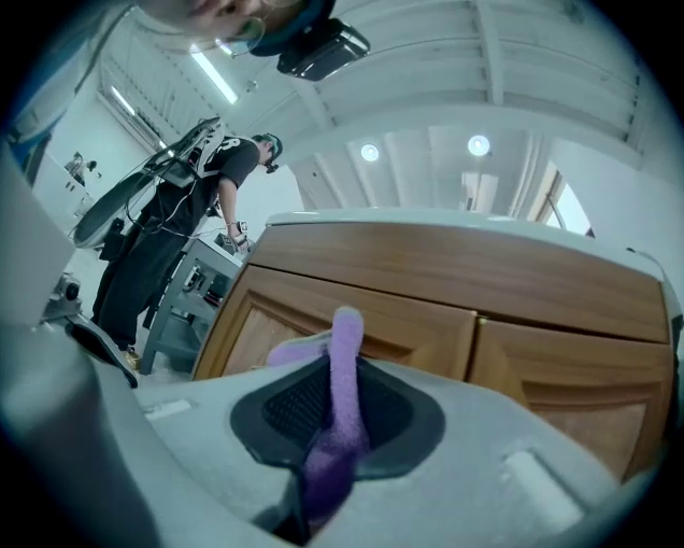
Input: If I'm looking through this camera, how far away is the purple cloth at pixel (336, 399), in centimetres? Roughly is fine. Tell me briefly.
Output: The camera is separated from the purple cloth at pixel (336, 399) by 9 centimetres.
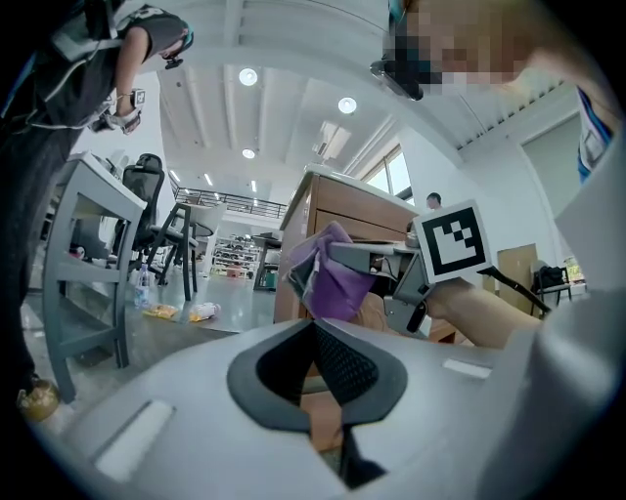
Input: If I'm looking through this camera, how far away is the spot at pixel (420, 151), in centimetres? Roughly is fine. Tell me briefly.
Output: The camera is separated from the spot at pixel (420, 151) by 281 centimetres.
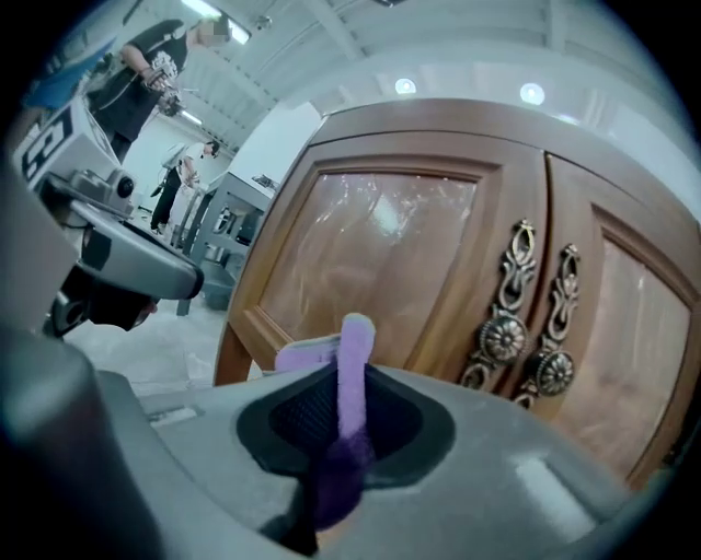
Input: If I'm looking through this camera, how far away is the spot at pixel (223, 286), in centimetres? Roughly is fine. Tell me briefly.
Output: The camera is separated from the spot at pixel (223, 286) by 83 centimetres.
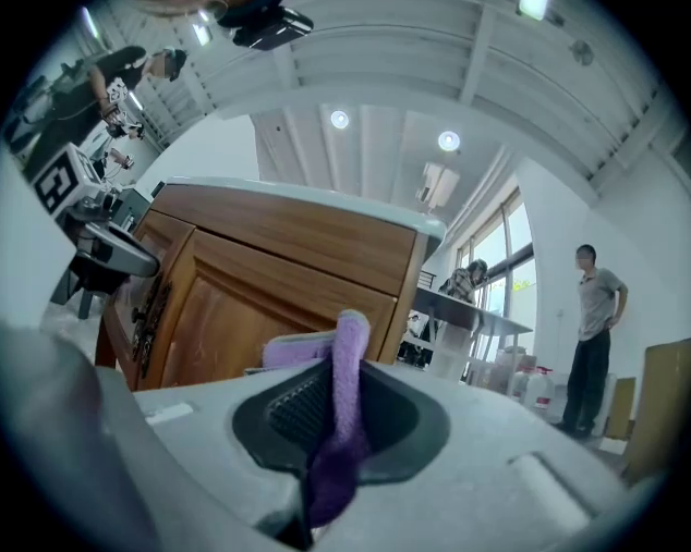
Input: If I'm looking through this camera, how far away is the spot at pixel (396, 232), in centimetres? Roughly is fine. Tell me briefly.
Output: The camera is separated from the spot at pixel (396, 232) by 16 centimetres.
